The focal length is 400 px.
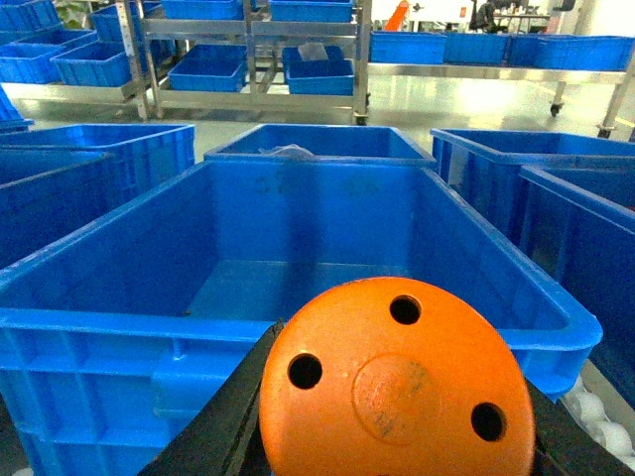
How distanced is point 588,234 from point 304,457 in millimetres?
463

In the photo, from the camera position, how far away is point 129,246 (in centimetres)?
34.2

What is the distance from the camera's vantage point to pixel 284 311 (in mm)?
499

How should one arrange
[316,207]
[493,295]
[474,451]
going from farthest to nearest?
[316,207]
[493,295]
[474,451]

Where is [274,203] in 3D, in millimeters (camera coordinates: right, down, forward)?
(-73, -64, 583)

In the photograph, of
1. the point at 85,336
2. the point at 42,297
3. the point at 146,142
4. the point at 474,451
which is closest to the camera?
the point at 474,451

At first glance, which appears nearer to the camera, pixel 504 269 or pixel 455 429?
pixel 455 429

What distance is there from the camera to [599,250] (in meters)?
0.405

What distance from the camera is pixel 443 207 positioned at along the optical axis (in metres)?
0.433

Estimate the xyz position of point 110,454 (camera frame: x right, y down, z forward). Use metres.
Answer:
(-0.118, 0.115, 0.219)

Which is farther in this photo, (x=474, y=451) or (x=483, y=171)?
(x=483, y=171)

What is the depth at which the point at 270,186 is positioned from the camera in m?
0.574

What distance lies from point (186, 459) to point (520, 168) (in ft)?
2.010

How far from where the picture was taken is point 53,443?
21.2cm

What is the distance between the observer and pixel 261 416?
6.6cm

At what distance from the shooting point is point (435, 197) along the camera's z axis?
0.471 meters

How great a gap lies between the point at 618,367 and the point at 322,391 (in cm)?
44.4

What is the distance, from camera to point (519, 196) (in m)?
0.588

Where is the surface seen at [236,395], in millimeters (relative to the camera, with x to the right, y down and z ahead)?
(-16, 26, 71)

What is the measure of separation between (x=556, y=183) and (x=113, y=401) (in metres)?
0.500

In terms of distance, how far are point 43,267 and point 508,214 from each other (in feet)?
1.914

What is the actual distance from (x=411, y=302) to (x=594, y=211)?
43.1cm

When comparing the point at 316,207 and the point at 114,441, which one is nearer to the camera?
the point at 114,441
